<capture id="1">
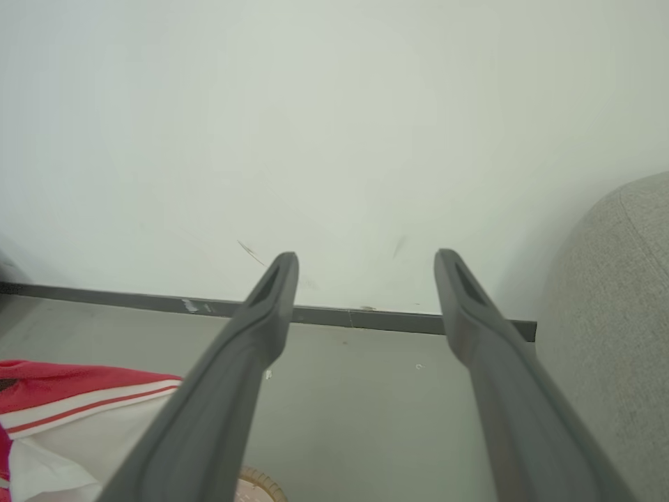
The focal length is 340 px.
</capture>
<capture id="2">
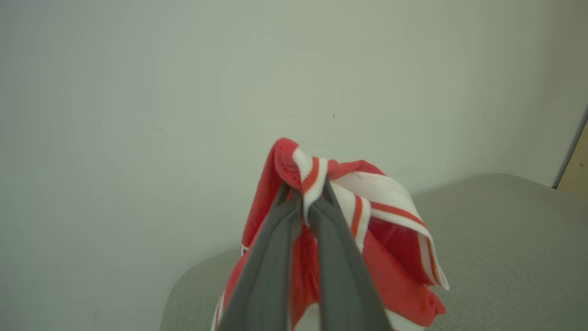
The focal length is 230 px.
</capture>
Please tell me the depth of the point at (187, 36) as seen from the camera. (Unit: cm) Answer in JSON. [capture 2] {"estimate_cm": 31.1}
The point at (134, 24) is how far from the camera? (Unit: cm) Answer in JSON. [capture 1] {"estimate_cm": 38.3}
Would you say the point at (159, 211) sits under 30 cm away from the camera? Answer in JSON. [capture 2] {"estimate": false}
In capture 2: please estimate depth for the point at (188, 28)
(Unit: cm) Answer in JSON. {"estimate_cm": 30.7}
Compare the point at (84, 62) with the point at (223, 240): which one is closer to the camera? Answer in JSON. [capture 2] {"estimate": "point at (84, 62)"}
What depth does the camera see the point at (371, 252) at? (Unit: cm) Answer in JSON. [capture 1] {"estimate_cm": 50.4}
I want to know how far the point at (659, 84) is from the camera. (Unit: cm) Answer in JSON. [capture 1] {"estimate_cm": 27.3}
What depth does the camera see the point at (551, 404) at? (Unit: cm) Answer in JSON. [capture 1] {"estimate_cm": 5.8}
